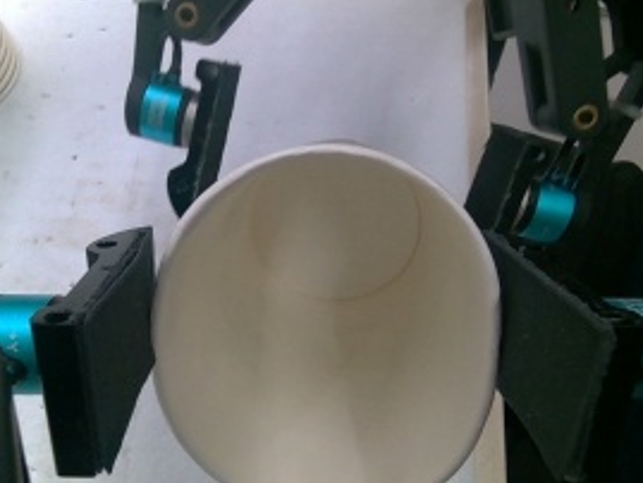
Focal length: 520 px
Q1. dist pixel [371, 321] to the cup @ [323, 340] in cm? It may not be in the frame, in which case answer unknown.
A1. The distance is about 1.5 centimetres.

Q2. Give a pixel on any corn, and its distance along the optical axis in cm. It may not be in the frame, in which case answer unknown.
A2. unknown

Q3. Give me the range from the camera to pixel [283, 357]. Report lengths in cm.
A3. Looks like 13.1 centimetres.

